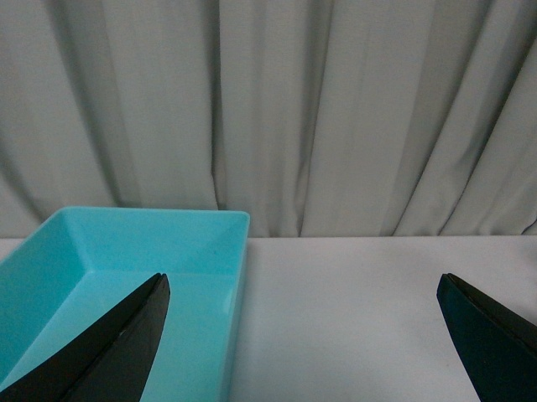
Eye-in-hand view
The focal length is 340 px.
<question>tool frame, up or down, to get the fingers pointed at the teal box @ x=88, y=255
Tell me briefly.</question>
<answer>The gripper should go down.</answer>
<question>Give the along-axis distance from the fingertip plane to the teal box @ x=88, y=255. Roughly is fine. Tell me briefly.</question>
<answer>29 centimetres more.</answer>
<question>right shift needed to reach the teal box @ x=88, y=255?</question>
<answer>No</answer>
